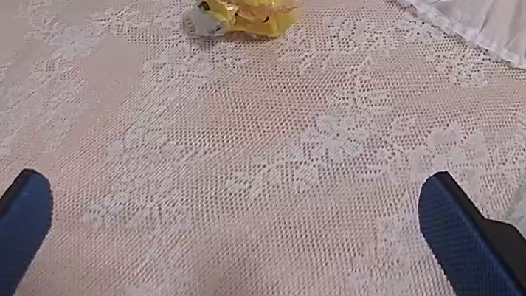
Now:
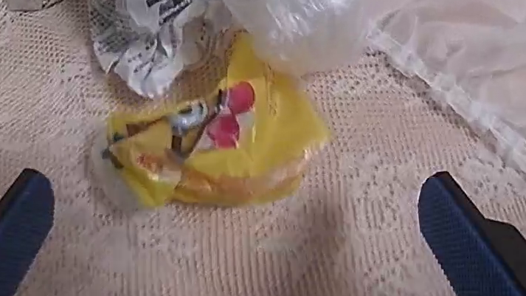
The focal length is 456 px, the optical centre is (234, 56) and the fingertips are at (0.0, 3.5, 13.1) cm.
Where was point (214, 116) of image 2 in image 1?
out of view
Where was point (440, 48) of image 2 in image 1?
out of view
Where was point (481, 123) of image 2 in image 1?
[405, 1]
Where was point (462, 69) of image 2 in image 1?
out of view
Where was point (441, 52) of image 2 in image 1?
out of view
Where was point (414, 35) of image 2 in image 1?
out of view
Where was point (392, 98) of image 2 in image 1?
out of view
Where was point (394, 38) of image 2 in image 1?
out of view
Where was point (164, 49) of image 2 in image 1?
out of view
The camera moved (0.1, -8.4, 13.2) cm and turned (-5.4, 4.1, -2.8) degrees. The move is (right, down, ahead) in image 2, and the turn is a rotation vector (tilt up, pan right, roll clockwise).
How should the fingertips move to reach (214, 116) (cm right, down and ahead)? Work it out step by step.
Same point in image 1: out of view, so can't triangulate
Estimated depth ≈ 12.3 cm
Right of the camera = (x - centre x) × depth / focal length = (214 - 234) × 12.3 / 456 = -0.5 cm
Down from the camera = (y - centre y) × depth / focal length = (116 - 56) × 12.3 / 456 = 1.6 cm
Offset = (right, down, depth) - fingertips = (-0.5, 1.6, 12.3) - (0.0, 3.5, 13.1) = (-0.5, -1.9, -0.8) cm
If I closed now, would that point be between the fingertips? no
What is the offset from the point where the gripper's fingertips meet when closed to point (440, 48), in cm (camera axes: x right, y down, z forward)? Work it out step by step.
Same point in image 1: out of view, so can't triangulate
Estimated depth ≈ 16.6 cm
Right of the camera ≈ 8.1 cm
Down from the camera ≈ -0.3 cm
Offset = (right, down, depth) - fingertips = (8.1, -0.3, 16.6) - (0.0, 3.5, 13.1) = (8.1, -3.8, 3.5) cm
If I closed now, would that point be between the fingertips? no
